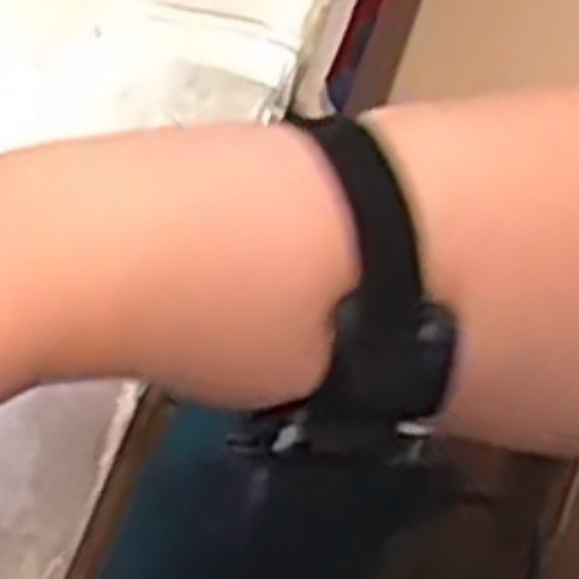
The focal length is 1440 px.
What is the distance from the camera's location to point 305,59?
57.3cm

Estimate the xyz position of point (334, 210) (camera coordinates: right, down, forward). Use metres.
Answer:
(0.012, -0.020, 0.372)

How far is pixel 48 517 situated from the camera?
41.6 centimetres

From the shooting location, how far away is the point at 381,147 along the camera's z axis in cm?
39.0

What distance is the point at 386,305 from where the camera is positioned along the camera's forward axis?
378mm

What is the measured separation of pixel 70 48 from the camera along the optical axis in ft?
1.807

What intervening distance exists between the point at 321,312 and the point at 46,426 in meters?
0.109

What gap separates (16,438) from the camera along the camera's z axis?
1.418 ft

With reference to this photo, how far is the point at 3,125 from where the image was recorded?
51.6 centimetres

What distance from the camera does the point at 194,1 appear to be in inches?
22.51

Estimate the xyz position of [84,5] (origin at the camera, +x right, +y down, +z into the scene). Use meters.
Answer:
(-0.082, -0.113, 0.565)

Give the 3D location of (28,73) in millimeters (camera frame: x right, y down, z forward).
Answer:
(-99, -82, 537)

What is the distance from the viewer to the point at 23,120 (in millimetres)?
518
